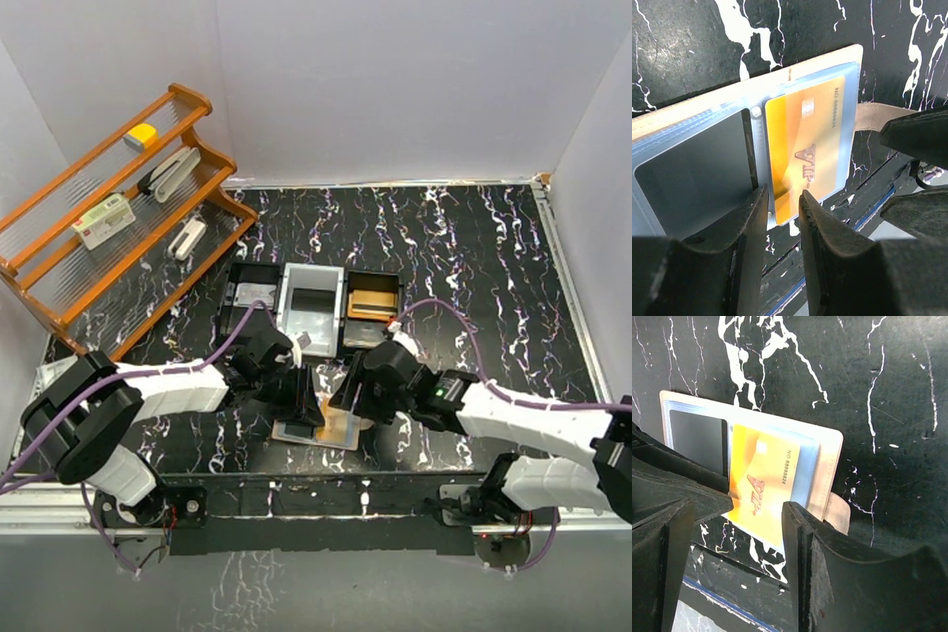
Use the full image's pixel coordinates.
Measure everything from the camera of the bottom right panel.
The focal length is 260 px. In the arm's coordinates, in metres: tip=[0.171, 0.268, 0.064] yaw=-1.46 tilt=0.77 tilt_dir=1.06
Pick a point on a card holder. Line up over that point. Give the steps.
Card holder: pixel (830, 467)
Going straight down, the gripper lands at: (776, 479)
Error right in the image ≈ 0.034 m
Error up in the image ≈ 0.016 m
Image right, in the arm's axes = (cos(yaw), sin(yaw)) = (cos(-1.46), sin(-1.46)) = (0.111, -0.994)
Image up, in the arm's axes = (-sin(yaw), cos(yaw)) = (0.994, 0.111)
Move = error right × image right + error up × image up = 0.034 × (0.111, -0.994) + 0.016 × (0.994, 0.111) = (0.020, -0.032) m
Goal = tip + move = (0.171, 0.268) + (0.020, -0.032) = (0.191, 0.236) m
Distance to move = √(0.020² + (-0.032)²) = 0.038 m
Lined up before the move (within 0.02 m)? 0.038 ≥ 0.02, so no
